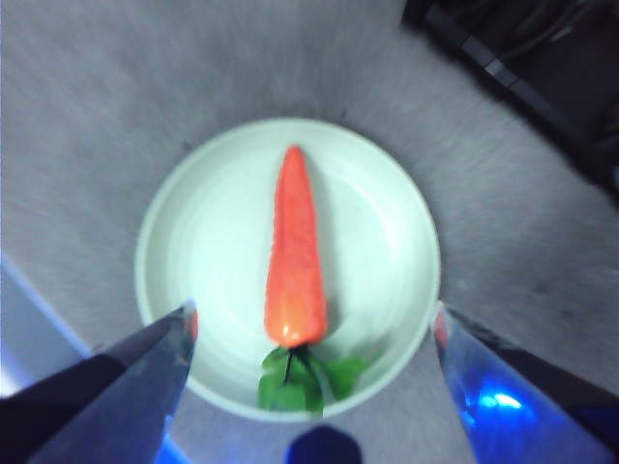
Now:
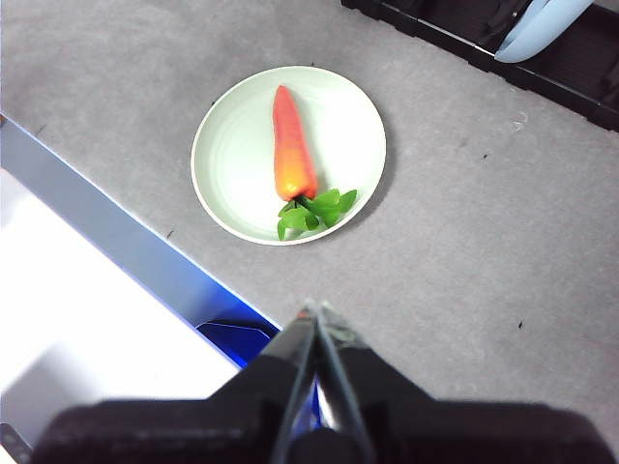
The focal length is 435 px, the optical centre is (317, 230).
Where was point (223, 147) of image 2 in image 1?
[194, 224]
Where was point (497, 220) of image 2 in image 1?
hidden
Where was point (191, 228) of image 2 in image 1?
hidden
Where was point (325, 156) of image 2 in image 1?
[343, 267]
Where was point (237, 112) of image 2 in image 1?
[222, 174]
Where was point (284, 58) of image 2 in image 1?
[304, 94]
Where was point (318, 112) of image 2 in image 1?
[343, 196]
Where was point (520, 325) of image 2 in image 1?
out of view
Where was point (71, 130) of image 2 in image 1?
out of view
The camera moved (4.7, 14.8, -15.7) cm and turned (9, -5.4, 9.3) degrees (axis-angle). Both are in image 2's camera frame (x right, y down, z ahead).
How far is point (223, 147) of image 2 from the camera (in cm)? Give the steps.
Match in image 1: (194, 224)
Lens distortion: small
Corrected for the turn = (194, 224) rotated by (-9, 5.4, -9.3) degrees = (242, 309)
Parallax in y = 309 - 147 = 162 px
Pixels from centre = 309 - 230 = 79 px
Depth = (focal length * move down - pixels from centre * move ahead) / parallax = (435 * 14.8 - 79 * (-15.7)) / 162 = (6438 - (-1240.3)) / 162 = 7678.3 / 162 = 47.4 cm
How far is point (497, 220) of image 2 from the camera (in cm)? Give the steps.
Match in image 1: hidden, so can't triangulate
Depth ≈ 41.4 cm
